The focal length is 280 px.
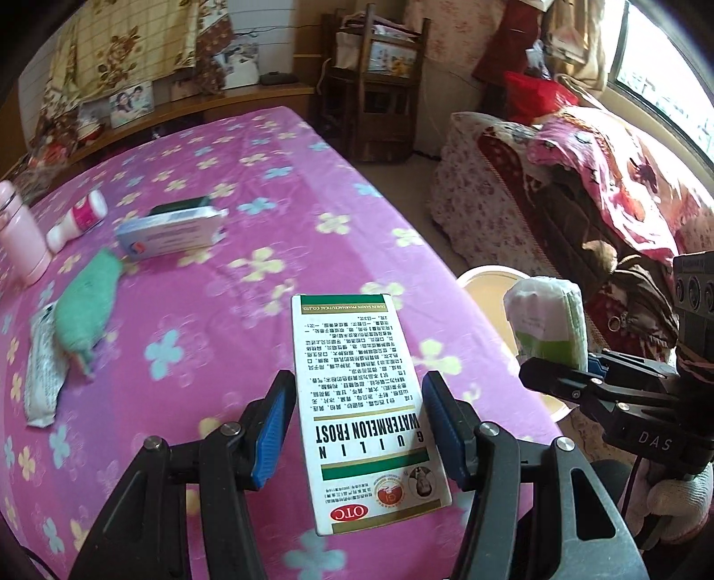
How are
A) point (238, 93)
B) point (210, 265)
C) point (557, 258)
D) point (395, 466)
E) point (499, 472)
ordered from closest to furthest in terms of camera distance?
point (499, 472) → point (395, 466) → point (210, 265) → point (557, 258) → point (238, 93)

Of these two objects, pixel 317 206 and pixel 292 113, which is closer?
pixel 317 206

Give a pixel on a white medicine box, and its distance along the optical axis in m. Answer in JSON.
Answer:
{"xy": [365, 400], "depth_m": 0.100}

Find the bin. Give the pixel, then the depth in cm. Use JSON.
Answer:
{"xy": [486, 286], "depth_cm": 42.2}

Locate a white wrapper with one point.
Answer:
(42, 374)

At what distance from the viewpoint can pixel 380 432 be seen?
0.093 m

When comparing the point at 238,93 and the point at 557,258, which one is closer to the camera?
the point at 557,258

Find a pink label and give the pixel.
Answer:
(79, 219)

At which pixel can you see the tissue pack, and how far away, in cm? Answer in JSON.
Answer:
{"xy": [548, 321], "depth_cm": 12.1}

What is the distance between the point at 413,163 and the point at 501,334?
1281 mm

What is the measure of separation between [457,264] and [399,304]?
785 mm

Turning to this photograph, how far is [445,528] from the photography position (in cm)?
12.8

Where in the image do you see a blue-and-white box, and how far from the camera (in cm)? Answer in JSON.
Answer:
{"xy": [172, 234], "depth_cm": 21.2}

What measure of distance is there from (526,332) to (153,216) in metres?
0.319

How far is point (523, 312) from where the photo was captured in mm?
135

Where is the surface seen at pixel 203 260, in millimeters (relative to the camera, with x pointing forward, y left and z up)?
(233, 148, 45)

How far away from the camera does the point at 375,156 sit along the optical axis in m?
1.289

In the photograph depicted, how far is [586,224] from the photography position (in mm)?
446

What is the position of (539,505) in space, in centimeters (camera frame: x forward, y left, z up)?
(5.2, -5.5, -6.0)

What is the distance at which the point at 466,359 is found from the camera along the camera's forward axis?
0.208 metres

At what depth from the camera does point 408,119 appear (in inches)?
47.03

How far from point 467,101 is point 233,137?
4.610 feet

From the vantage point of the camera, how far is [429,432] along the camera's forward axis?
0.316ft
